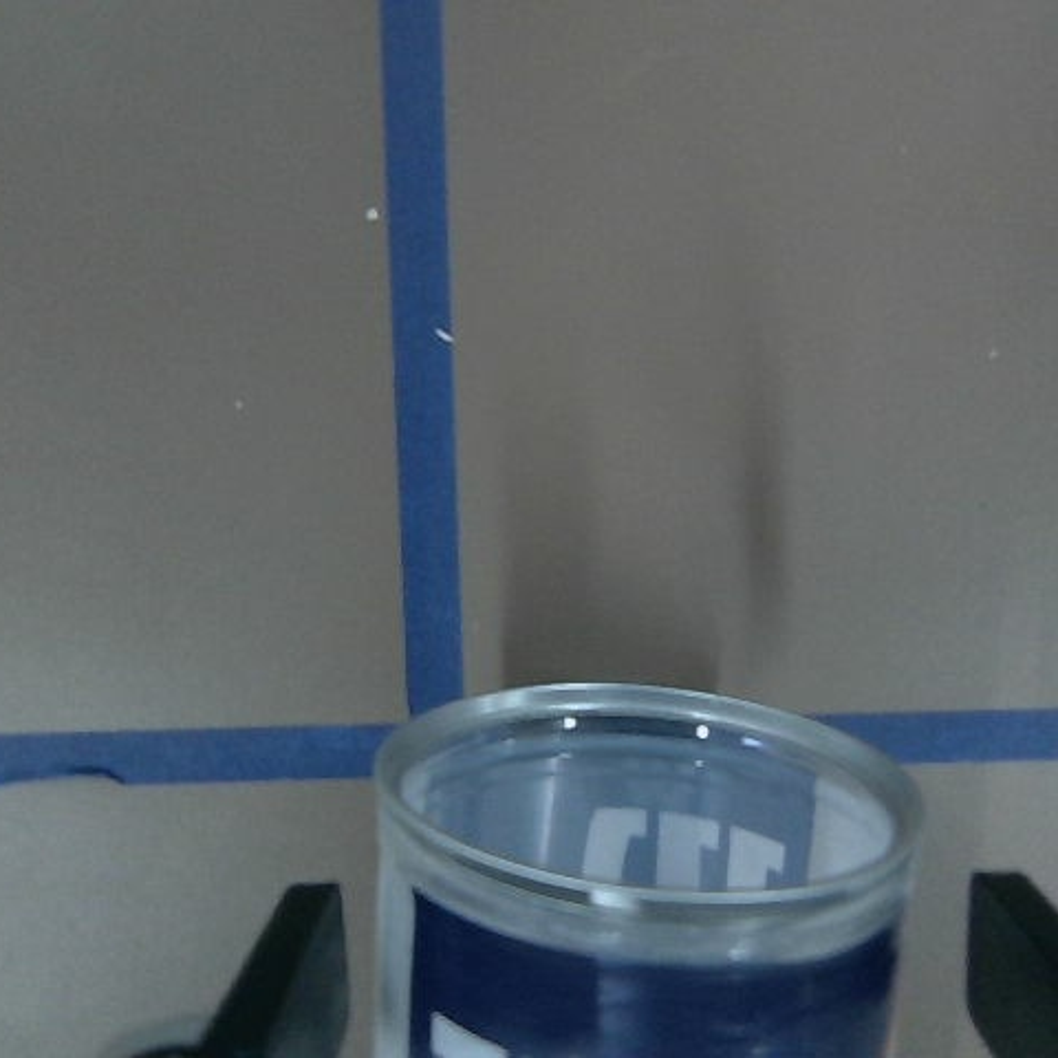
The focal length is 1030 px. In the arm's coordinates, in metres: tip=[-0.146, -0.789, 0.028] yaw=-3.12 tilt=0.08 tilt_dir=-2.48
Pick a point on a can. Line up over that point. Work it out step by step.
Can: at (653, 803)
Spot straight below the gripper: (648, 898)
Error right in the image ≈ 0.003 m
Error up in the image ≈ 0.008 m
Image right, in the arm's axes = (cos(yaw), sin(yaw)) = (cos(-3.12), sin(-3.12)) = (-1.000, -0.022)
Image up, in the arm's axes = (-sin(yaw), cos(yaw)) = (0.022, -1.000)
Move = error right × image right + error up × image up = 0.003 × (-1.000, -0.022) + 0.008 × (0.022, -1.000) = (-0.003, -0.008) m
New position = tip + move = (-0.146, -0.789) + (-0.003, -0.008) = (-0.149, -0.797) m
Distance to move = √((-0.003)² + (-0.008)²) = 0.009 m
Lined up before moving (within 0.02 m)? 0.009 < 0.02, so yes
